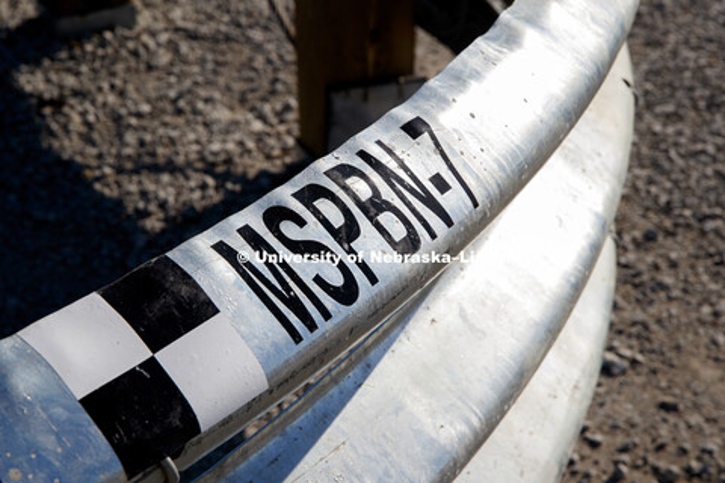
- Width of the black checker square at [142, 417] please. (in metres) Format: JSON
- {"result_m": 0.052}
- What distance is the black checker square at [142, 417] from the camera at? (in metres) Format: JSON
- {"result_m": 0.597}
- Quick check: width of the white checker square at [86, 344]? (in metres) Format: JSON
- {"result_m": 0.057}
